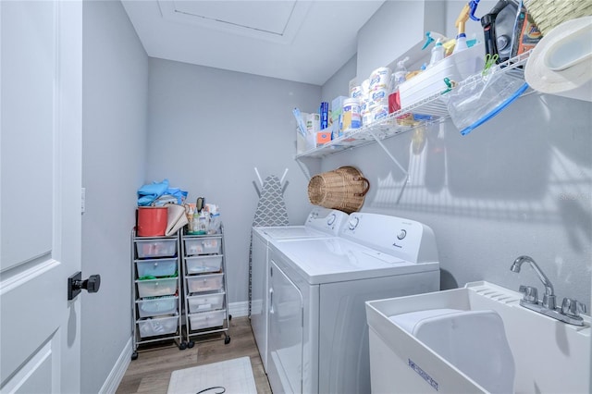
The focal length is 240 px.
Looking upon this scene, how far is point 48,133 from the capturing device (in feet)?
2.16

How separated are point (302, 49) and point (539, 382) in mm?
2562

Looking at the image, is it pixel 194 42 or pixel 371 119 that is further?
pixel 194 42

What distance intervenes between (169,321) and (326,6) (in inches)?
109

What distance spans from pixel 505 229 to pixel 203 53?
269 centimetres

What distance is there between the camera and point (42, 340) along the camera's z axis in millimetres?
624

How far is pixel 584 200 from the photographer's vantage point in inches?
31.5

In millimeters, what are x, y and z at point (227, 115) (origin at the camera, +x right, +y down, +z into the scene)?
(-751, -892, 2639)

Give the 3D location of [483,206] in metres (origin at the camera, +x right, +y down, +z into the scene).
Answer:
(0.87, 0.05, 1.12)

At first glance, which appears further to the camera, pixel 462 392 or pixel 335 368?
pixel 335 368

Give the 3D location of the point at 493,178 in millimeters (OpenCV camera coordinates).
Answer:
(881, -85, 1081)

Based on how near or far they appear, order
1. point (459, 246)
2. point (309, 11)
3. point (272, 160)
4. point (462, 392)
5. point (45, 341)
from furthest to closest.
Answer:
point (272, 160) > point (309, 11) > point (459, 246) > point (45, 341) > point (462, 392)

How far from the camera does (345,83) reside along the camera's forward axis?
247 cm

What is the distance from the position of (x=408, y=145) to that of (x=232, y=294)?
2.28 meters

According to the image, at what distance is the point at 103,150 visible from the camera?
1.48 meters

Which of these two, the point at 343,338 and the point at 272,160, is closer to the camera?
the point at 343,338

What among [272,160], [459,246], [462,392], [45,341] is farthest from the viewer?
[272,160]

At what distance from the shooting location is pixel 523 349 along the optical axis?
855 mm

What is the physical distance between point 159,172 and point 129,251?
0.83 m

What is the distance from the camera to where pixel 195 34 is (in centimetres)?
208

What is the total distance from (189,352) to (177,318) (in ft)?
0.98

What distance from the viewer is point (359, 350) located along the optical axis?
1.11 metres

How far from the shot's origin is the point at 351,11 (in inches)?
69.2
